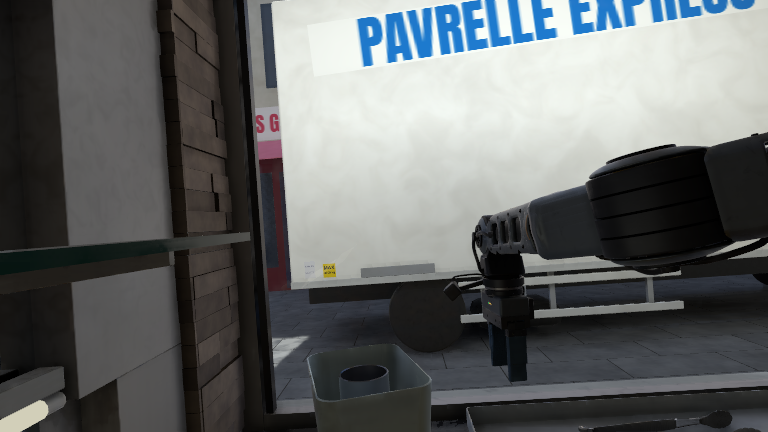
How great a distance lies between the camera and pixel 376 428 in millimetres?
607

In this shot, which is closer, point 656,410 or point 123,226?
point 123,226

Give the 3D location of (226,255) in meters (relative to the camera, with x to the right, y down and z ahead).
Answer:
(-0.306, 0.077, 0.859)

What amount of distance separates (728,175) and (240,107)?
80.6 cm

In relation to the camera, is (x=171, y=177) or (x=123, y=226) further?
(x=171, y=177)

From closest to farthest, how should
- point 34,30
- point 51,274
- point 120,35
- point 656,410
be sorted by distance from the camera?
1. point 51,274
2. point 34,30
3. point 120,35
4. point 656,410

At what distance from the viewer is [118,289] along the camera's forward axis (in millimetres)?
566

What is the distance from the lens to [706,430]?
745mm

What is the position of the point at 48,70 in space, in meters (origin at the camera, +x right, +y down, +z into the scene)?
(-0.372, -0.161, 0.491)

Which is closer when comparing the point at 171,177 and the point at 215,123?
the point at 171,177

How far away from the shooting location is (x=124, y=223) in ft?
1.931

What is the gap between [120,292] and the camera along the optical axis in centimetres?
57.0

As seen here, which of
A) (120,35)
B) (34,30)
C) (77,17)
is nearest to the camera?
(34,30)

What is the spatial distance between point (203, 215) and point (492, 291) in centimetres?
51.3

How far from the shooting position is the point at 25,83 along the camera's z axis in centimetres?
49.2

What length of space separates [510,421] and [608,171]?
60.6 centimetres

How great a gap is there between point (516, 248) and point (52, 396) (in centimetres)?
55.5

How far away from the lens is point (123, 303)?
1.883 feet

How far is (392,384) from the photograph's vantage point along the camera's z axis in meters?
0.837

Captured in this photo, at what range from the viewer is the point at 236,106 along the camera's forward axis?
0.896 meters

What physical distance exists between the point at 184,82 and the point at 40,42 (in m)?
0.261

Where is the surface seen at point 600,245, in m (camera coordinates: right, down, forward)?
(0.209, 0.028, 0.427)
